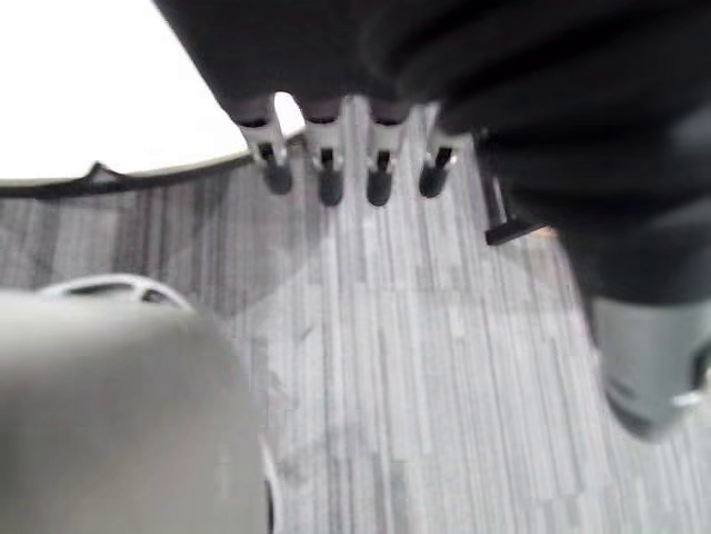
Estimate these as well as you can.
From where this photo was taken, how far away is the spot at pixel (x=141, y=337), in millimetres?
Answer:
138 mm.
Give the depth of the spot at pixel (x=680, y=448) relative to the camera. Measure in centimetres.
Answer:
74.8 cm.
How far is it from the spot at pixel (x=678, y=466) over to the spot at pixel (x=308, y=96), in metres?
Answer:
1.068 m.
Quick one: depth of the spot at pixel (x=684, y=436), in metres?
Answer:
0.765 m.
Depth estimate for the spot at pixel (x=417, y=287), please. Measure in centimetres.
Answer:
58.7 cm.
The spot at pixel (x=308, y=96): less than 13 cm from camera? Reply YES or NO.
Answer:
YES.
